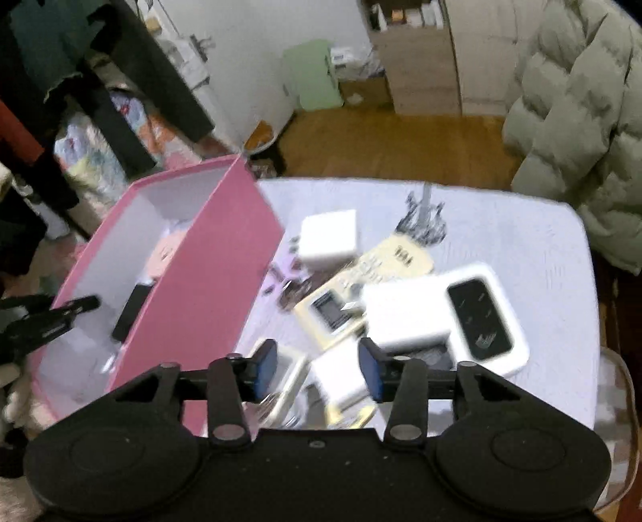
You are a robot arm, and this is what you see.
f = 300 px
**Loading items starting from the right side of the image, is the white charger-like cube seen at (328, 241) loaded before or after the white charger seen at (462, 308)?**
after

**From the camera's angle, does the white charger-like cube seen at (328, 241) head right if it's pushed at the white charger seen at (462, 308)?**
yes

